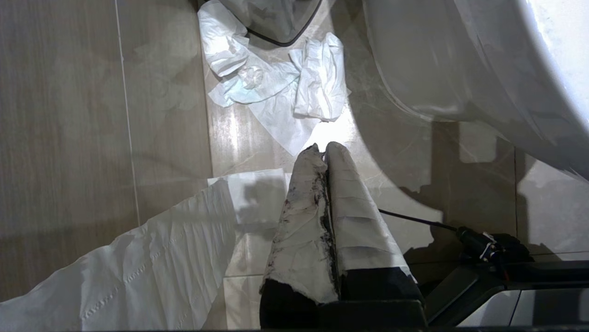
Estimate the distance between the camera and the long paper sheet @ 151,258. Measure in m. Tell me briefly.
That's 0.195 m.
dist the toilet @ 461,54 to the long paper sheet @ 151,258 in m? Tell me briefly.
0.337 m
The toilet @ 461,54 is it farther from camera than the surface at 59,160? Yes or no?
yes
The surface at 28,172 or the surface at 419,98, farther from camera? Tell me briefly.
Farther: the surface at 419,98
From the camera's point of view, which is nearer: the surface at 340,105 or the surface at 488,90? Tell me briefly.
The surface at 488,90 is closest.
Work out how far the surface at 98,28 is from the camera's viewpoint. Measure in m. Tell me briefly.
0.309 m or so.
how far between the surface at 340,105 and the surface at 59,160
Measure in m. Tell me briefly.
Approximately 0.492 m.
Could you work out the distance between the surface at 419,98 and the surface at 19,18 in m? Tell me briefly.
Approximately 0.566 m.
